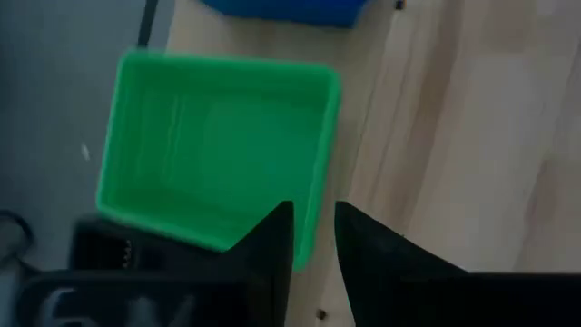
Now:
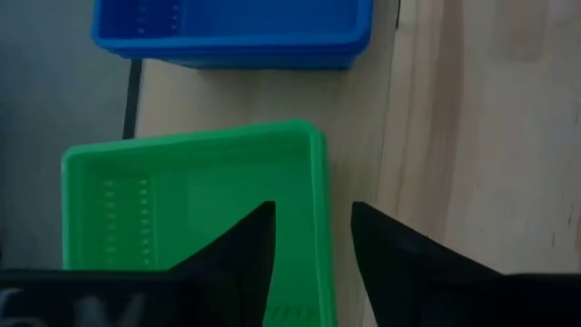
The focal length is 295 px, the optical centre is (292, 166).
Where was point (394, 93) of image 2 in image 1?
[390, 68]
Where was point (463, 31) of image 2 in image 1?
[459, 21]
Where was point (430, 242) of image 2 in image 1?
on the gripper
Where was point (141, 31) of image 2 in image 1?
out of view
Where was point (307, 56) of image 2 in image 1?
[319, 3]
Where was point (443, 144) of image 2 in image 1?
[425, 120]
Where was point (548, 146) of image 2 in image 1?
[513, 132]
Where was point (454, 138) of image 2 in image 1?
[436, 115]
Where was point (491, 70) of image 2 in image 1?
[477, 59]
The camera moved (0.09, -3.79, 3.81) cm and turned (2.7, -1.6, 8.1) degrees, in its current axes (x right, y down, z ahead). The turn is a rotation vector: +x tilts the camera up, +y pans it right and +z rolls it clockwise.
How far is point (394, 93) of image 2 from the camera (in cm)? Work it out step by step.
Same point in image 1: (390, 68)
Lens distortion: small
With the camera's turn undone = (390, 68) rotated by (-2.7, 1.6, -8.1) degrees = (384, 69)
Parallax in y = 69 − 93 = -24 px
Pixels from centre = 69 − 166 = -97 px
Depth = (focal length × move down − pixels from centre × move ahead) ÷ parallax = (295 × (-3.79) − (-97) × 3.81) ÷ (-24) = (-1118.05 − (-369.57)) ÷ (-24) = -748.48 ÷ (-24) = 31.2 cm
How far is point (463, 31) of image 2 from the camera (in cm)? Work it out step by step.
Same point in image 1: (459, 21)
Lens distortion: small
With the camera's turn undone = (459, 21) rotated by (-2.7, 1.6, -8.1) degrees = (445, 14)
Parallax in x = 445 − 463 = -18 px
Pixels from centre = 445 − 292 = 153 px
Depth = (focal length × move right − pixels from centre × move ahead) ÷ parallax = (295 × 0.09 − 153 × 3.81) ÷ (-18) = (26.55 − 582.93) ÷ (-18) = -556.38 ÷ (-18) = 30.9 cm
